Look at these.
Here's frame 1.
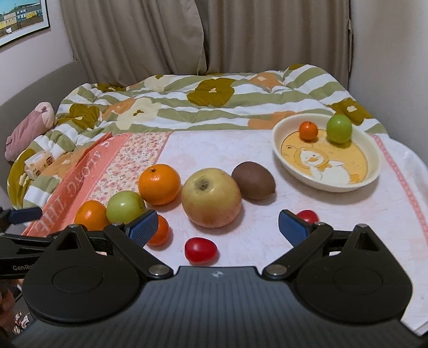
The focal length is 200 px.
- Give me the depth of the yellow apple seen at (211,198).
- approximately 0.213 m
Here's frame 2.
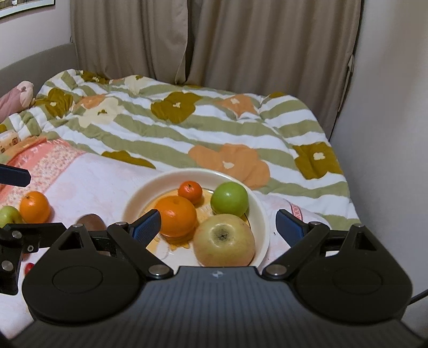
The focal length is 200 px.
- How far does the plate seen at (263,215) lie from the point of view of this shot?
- approximately 0.264 m
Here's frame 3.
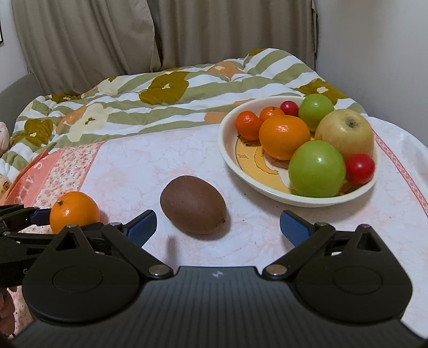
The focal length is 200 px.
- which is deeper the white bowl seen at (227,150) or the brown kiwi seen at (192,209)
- the white bowl
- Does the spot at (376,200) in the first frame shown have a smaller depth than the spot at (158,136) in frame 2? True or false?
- true
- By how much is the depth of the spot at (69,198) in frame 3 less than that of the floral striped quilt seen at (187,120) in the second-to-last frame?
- 0.679 m
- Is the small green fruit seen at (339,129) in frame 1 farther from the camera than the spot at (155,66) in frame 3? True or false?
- false
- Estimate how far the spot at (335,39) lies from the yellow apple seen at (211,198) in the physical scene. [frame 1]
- approximately 1.450 m
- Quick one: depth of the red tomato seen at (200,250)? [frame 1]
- approximately 0.197 m
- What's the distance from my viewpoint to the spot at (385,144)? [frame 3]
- approximately 0.229 m
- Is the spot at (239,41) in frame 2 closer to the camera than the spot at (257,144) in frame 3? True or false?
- false
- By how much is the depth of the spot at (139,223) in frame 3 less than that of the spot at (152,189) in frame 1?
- 0.149 m
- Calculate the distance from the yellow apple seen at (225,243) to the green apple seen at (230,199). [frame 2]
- approximately 0.076 m
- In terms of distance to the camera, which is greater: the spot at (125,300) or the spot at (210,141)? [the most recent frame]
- the spot at (210,141)
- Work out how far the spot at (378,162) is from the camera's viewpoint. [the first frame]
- approximately 0.240 m
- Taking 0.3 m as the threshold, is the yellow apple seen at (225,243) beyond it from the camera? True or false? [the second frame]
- false
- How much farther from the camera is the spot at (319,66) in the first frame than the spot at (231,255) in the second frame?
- 0.970 m
